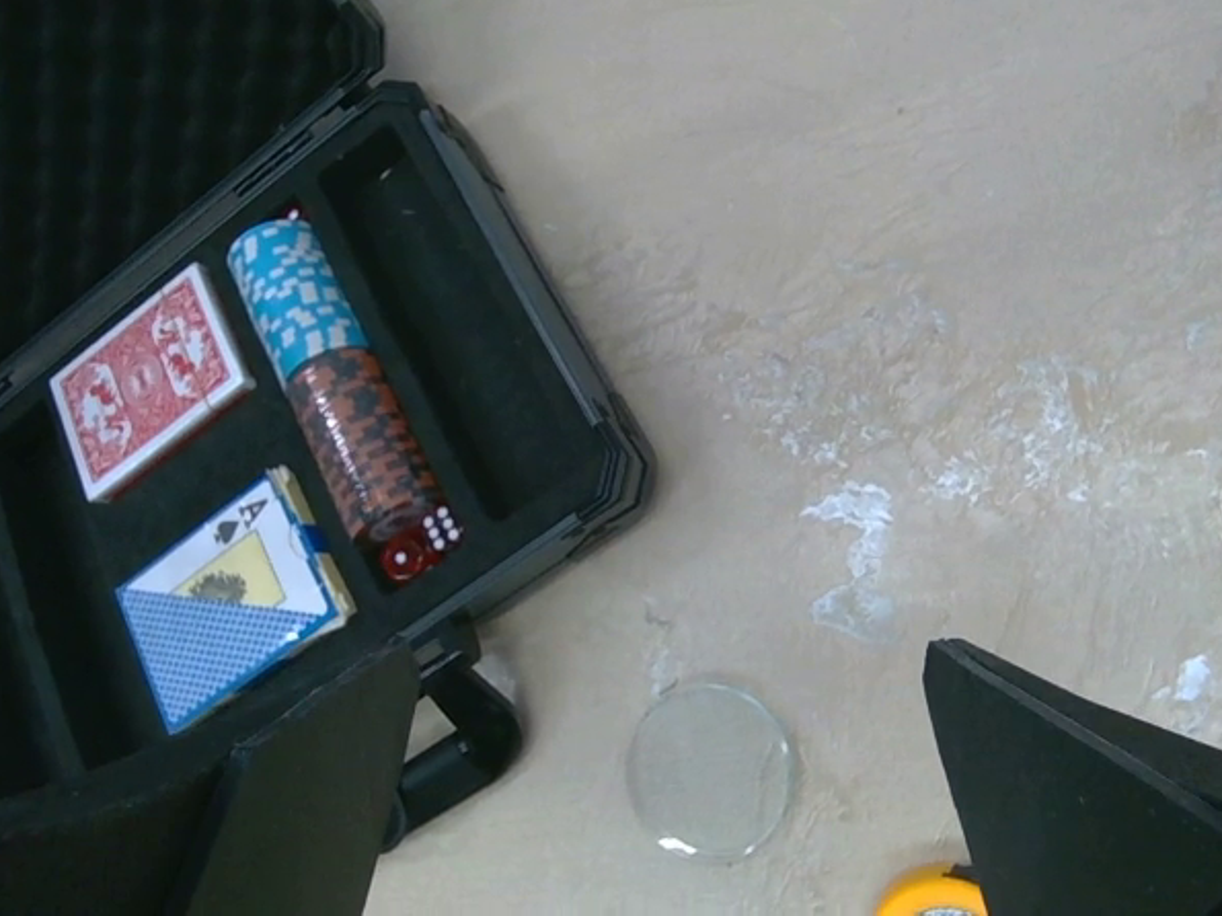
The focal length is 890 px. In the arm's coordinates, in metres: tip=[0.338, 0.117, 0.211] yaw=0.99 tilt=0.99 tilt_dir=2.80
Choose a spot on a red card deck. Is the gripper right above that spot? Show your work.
Red card deck: at (157, 376)
Spot straight below the gripper: (851, 637)
Offset right in the image ≈ -0.275 m
Offset up in the image ≈ 0.108 m
Image right, in the arm's axes = (cos(yaw), sin(yaw)) = (cos(0.99), sin(0.99)) = (0.549, 0.836)
Image up, in the arm's axes = (-sin(yaw), cos(yaw)) = (-0.836, 0.549)
Move = offset right × image right + offset up × image up = -0.275 × (0.549, 0.836) + 0.108 × (-0.836, 0.549) = (-0.241, -0.171) m
Target = tip + move = (0.338, 0.117) + (-0.241, -0.171) = (0.097, -0.054) m
Distance to move = √((-0.241)² + (-0.171)²) = 0.296 m
Lined up (within 0.02 m)? 0.296 ≥ 0.02, so no
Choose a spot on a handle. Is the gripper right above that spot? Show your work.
Handle: at (459, 767)
Spot straight below the gripper: (851, 637)
Offset right in the image ≈ -0.152 m
Offset up in the image ≈ -0.049 m
Image right, in the arm's axes = (cos(yaw), sin(yaw)) = (cos(0.99), sin(0.99)) = (0.549, 0.836)
Image up, in the arm's axes = (-sin(yaw), cos(yaw)) = (-0.836, 0.549)
Move = offset right × image right + offset up × image up = -0.152 × (0.549, 0.836) + (-0.049) × (-0.836, 0.549) = (-0.042, -0.154) m
Target = tip + move = (0.338, 0.117) + (-0.042, -0.154) = (0.296, -0.037) m
Distance to move = √((-0.042)² + (-0.154)²) = 0.160 m
Lined up (within 0.02 m)? 0.160 ≥ 0.02, so no
